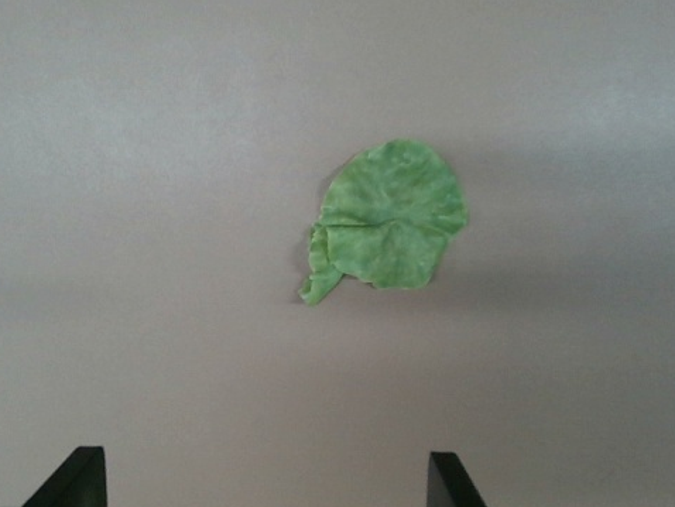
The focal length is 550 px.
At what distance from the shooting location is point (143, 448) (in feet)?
1.530

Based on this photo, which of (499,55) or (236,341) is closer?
(499,55)

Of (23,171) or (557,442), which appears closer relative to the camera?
(23,171)

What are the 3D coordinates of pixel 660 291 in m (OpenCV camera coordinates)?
(0.257, 0.031, 0.450)

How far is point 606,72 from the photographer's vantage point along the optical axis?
16.47 inches

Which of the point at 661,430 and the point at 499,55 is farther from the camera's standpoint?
the point at 661,430

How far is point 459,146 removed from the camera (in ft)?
1.398

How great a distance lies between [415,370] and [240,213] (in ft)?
0.635

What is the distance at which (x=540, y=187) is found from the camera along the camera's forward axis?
433 mm

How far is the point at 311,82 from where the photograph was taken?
1.359 ft

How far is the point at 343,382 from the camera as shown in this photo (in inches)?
18.06

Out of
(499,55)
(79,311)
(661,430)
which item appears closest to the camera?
(499,55)

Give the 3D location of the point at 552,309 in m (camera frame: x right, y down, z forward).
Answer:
(0.173, 0.046, 0.451)

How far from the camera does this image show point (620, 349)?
0.458 m

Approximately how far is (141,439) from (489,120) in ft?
1.282

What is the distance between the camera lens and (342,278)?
1.453 ft

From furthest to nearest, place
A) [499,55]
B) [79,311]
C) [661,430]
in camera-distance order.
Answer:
1. [661,430]
2. [79,311]
3. [499,55]

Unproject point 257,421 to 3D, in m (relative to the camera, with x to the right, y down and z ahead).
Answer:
(-0.069, 0.145, 0.464)

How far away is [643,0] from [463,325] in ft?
0.884

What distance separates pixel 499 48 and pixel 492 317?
0.674 feet

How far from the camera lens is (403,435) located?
46.9cm

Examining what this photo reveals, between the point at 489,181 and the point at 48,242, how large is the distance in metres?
0.355

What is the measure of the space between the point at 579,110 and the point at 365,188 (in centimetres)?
17.0
